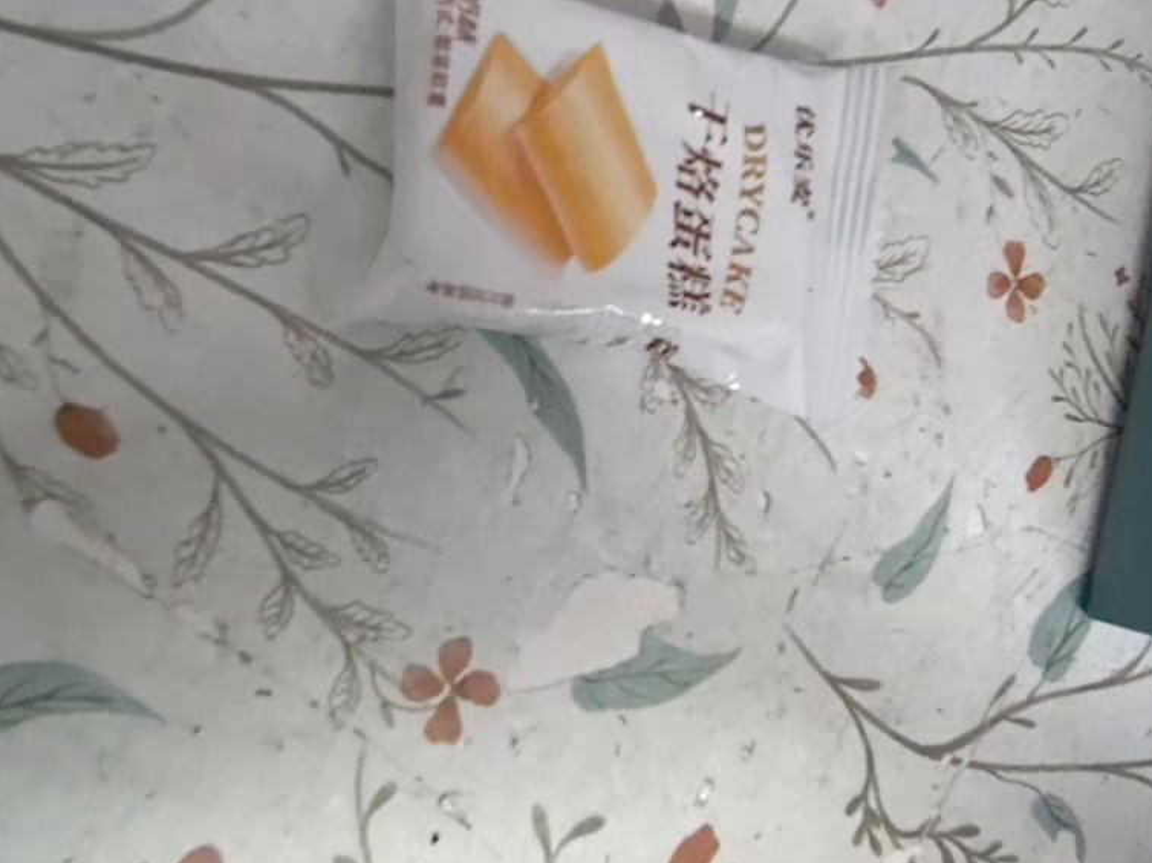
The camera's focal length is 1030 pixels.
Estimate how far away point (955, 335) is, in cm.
19.1
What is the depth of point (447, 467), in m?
0.152
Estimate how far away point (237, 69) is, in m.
0.138
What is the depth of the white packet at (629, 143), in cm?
13.9
